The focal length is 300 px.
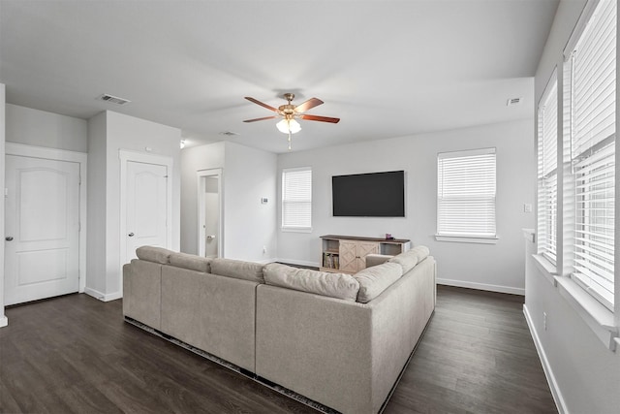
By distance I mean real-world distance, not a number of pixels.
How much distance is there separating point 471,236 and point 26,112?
6.75 meters

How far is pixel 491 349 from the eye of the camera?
275 centimetres

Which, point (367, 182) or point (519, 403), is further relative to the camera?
point (367, 182)

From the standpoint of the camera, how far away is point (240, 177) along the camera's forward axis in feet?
20.4

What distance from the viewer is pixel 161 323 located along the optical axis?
2941 mm

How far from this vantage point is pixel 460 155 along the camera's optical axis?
5012 mm

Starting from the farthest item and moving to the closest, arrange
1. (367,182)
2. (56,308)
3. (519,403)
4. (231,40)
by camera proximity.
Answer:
(367,182), (56,308), (231,40), (519,403)

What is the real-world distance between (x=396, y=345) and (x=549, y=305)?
4.11 feet

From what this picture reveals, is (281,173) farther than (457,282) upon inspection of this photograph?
Yes

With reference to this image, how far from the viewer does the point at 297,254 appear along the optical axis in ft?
22.7

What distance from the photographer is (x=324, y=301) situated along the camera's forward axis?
1.91 m

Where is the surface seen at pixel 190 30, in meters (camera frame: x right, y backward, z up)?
(-0.93, -2.32, 1.37)

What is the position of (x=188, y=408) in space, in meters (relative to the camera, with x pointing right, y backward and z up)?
(-0.78, -1.92, -1.30)

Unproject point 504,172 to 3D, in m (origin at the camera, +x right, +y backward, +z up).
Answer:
(3.02, -4.66, 0.54)

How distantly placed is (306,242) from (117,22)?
5249 mm

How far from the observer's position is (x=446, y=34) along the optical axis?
7.75 feet

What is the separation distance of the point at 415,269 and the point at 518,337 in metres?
1.31

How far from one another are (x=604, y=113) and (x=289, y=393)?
2.38 meters

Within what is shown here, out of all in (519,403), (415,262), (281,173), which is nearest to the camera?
(519,403)

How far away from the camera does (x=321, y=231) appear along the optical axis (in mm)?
6645

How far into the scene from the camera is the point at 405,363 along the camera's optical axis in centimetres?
240

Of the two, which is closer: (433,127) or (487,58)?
(487,58)

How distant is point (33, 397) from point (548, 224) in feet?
13.8
